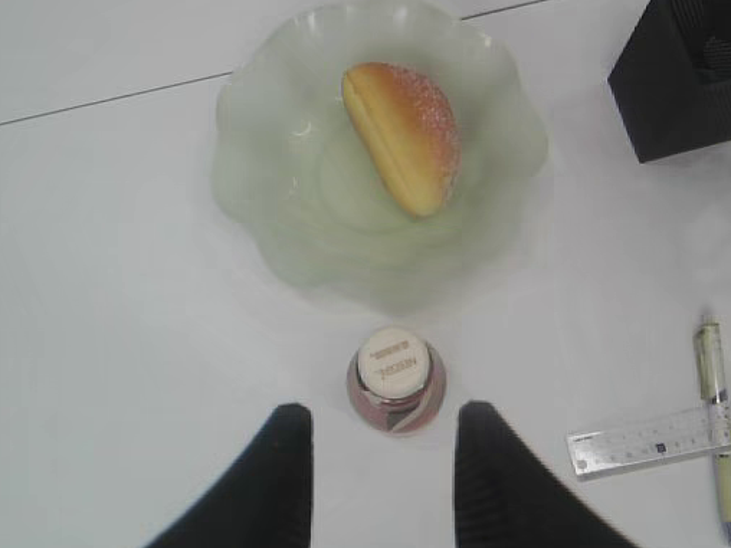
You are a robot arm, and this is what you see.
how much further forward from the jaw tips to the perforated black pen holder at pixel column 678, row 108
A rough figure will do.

Estimated 34 centimeters.

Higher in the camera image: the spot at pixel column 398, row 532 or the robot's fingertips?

The robot's fingertips are higher in the camera image.

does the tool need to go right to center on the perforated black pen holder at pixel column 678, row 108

yes

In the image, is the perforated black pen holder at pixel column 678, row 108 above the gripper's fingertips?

Yes.

